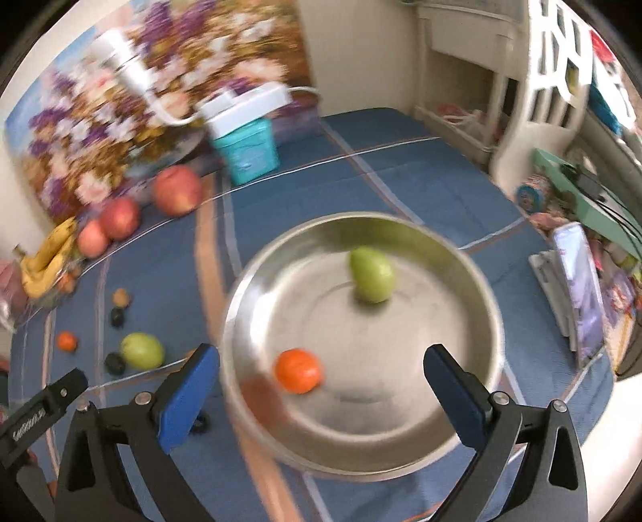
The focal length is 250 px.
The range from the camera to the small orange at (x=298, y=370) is 17.4 cm.
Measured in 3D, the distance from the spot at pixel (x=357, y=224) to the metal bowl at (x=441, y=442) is 21.0 cm.
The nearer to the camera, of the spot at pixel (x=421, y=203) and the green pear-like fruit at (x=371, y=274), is the green pear-like fruit at (x=371, y=274).
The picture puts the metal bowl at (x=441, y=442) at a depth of 13.0 cm.
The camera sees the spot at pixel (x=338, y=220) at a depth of 24.1 cm.
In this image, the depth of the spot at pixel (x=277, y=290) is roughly 23.5 cm.
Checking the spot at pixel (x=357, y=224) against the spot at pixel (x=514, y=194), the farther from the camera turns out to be the spot at pixel (x=514, y=194).
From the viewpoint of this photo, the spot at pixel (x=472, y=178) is 30.4 cm away.
